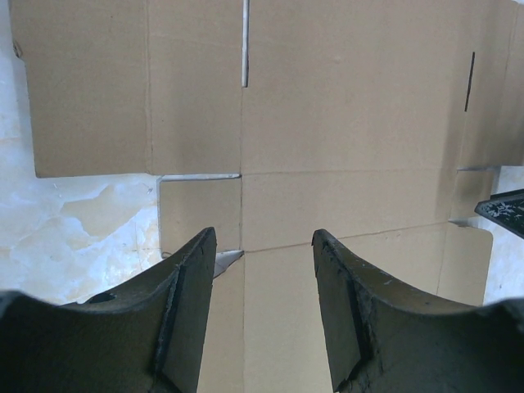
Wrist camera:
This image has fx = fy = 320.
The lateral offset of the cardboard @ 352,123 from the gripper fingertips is 7 cm to the right.
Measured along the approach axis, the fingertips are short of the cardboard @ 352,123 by 14 cm.
